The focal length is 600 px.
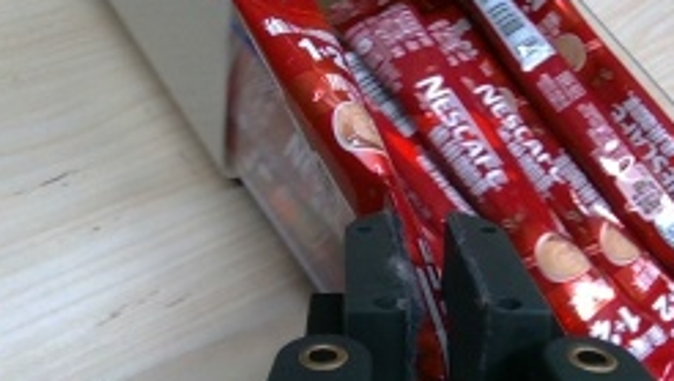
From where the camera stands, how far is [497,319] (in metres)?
0.074

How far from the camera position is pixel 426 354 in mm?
98

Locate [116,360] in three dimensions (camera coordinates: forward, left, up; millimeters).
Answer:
(184, 68, -53)

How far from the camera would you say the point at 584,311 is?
0.487 feet

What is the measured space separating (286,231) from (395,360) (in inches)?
4.67

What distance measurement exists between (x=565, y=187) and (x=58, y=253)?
164 mm

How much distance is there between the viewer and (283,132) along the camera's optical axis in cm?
16.9

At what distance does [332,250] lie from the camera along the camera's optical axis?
17.2cm

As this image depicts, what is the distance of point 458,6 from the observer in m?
0.211

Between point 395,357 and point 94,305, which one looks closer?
point 395,357

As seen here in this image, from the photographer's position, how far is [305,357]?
0.230 ft

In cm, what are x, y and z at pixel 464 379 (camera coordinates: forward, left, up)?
(8.2, -1.8, -2.7)

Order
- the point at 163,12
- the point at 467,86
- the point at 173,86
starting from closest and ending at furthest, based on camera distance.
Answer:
the point at 467,86
the point at 163,12
the point at 173,86

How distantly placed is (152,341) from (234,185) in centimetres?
6.7

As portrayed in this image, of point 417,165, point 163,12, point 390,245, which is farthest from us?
point 163,12

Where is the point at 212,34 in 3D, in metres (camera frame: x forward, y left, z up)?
(0.171, 0.035, 0.044)

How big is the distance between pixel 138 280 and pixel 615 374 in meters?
0.168

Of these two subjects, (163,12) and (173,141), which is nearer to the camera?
(163,12)

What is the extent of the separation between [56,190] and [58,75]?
5.7 cm

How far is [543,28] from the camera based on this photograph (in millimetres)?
207

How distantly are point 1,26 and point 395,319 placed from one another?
0.814 ft

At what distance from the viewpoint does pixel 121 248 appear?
207mm

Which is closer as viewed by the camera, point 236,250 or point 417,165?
point 417,165
